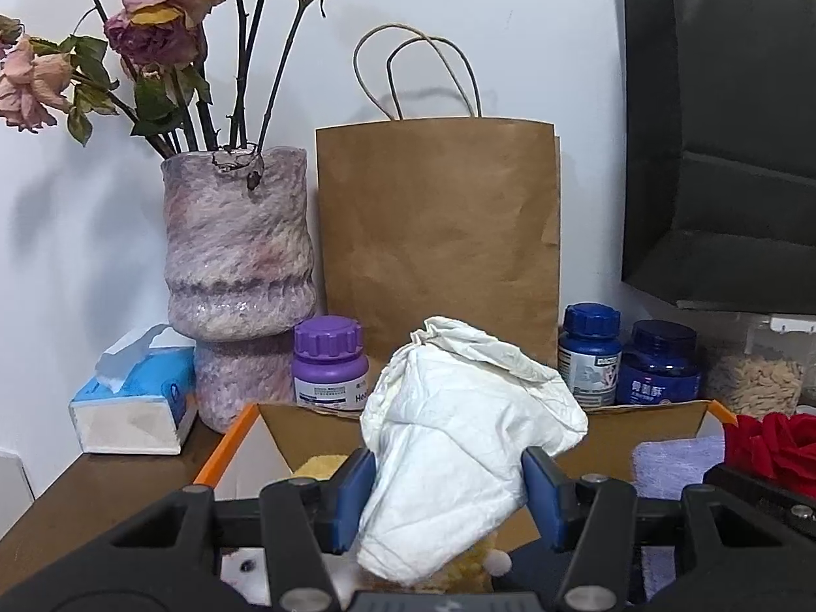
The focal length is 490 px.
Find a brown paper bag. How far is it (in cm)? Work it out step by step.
Location: (437, 237)
Edges: (319, 191), (559, 195)
Span in pixels = √((559 - 319)² + (195 - 191)²) = 240 px
Actual span ≈ 20.2 cm
Depth = focal length × actual span / span in pixels = 490 × 20.2 / 240 = 41.2 cm
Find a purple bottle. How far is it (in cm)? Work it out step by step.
Location: (329, 370)
Edges: (292, 363), (368, 366)
Span in pixels = √((368 - 292)² + (366 - 363)²) = 76 px
Actual span ≈ 5.9 cm
Depth = focal length × actual span / span in pixels = 490 × 5.9 / 76 = 38.0 cm
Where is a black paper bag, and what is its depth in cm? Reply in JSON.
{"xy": [754, 158], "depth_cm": 32.8}
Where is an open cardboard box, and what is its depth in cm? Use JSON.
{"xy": [297, 426], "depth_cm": 30.6}
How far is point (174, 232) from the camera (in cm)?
32.5
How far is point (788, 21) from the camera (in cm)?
29.1
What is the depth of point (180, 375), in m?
0.378
